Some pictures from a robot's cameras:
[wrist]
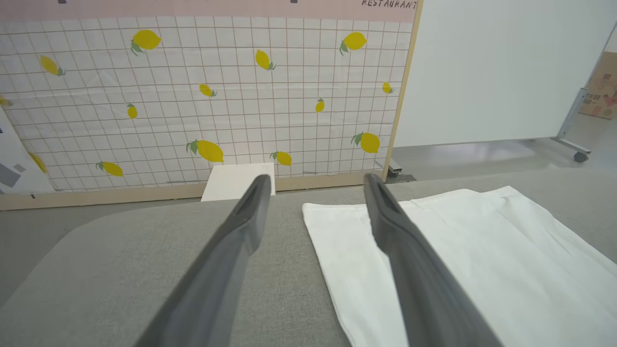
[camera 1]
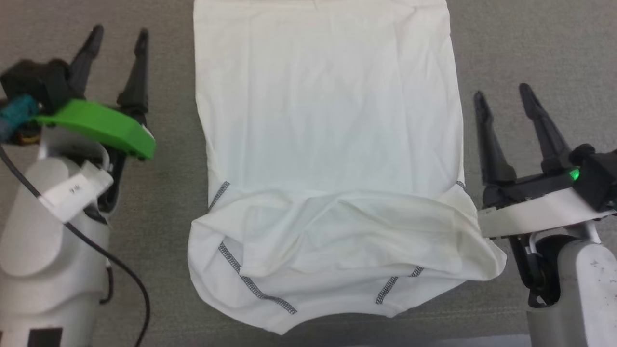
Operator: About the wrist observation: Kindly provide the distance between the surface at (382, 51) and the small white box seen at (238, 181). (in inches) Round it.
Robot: approximately 25 inches
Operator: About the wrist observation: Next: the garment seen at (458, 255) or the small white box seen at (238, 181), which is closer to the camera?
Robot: the garment
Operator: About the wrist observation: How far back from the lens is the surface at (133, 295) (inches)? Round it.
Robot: approximately 9 inches
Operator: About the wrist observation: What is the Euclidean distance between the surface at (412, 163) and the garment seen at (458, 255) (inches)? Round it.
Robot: approximately 37 inches
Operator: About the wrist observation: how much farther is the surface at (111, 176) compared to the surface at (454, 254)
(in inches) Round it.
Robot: approximately 21 inches
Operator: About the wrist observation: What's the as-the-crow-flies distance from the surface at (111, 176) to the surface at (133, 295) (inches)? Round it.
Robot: approximately 31 inches
